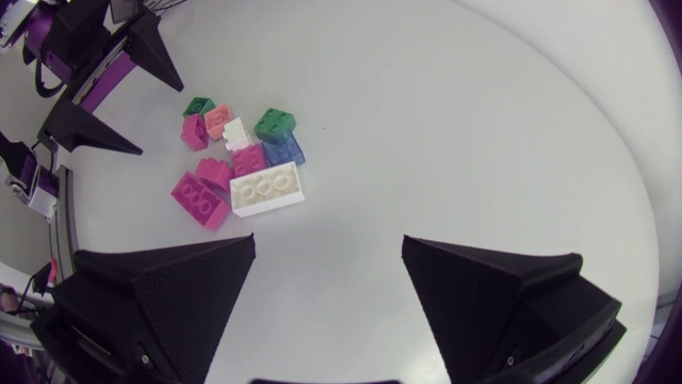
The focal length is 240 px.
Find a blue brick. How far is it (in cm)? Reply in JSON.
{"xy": [285, 153], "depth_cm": 22.1}
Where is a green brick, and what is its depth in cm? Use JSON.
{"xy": [275, 124], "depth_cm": 23.4}
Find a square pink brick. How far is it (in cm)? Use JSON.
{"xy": [205, 206], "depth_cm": 20.7}
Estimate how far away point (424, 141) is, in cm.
23.6
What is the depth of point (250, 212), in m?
0.213
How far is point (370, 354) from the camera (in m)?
0.158
